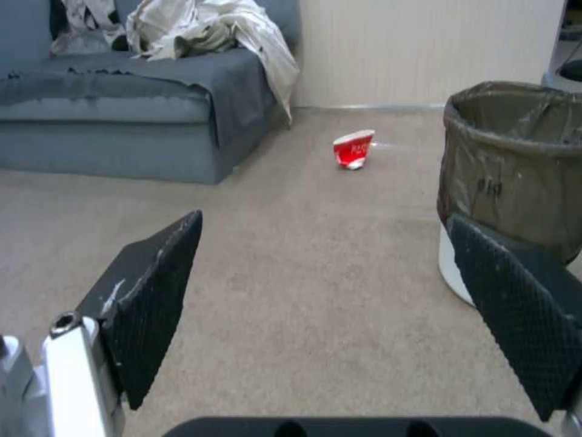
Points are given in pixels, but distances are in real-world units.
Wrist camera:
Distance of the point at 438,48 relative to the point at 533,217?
43.7 in
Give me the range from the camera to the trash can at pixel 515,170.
16.1 in
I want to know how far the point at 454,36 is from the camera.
50.4 in
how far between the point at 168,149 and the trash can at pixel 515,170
35.4 in
